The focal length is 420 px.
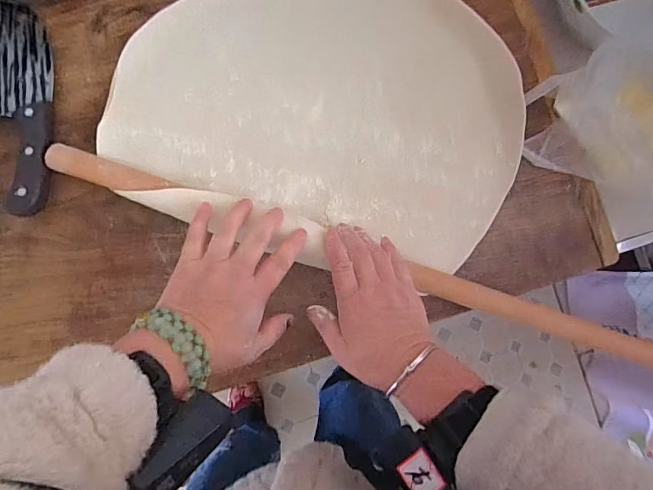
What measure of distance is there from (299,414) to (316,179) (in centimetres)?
92.0

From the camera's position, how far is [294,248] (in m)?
0.39

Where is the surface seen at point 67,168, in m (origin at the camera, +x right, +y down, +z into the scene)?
(-0.243, -0.074, 0.396)

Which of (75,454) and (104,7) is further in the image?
(104,7)

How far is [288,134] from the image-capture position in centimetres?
43.8

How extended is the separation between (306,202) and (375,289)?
123 mm

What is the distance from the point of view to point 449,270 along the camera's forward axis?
1.463 ft

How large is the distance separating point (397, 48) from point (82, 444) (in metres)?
0.44

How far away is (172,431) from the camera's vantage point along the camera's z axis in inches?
11.19

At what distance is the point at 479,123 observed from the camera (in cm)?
45.1

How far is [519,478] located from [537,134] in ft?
1.18

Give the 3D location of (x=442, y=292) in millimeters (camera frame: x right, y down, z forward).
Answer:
(123, 49, 434)

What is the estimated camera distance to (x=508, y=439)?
0.28m

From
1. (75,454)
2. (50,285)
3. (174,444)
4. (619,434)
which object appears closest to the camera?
(75,454)

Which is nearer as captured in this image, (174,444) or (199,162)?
(174,444)

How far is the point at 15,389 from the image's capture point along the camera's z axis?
25.6cm

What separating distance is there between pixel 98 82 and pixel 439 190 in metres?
0.38

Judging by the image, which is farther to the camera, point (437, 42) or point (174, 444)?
point (437, 42)

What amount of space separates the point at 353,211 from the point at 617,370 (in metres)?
1.11

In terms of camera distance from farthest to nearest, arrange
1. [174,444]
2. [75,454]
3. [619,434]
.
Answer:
1. [619,434]
2. [174,444]
3. [75,454]

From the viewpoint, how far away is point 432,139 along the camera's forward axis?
0.45m

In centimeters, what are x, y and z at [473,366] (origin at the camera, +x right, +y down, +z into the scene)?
(44.3, 35.8, 125.6)

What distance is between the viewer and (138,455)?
0.26 meters
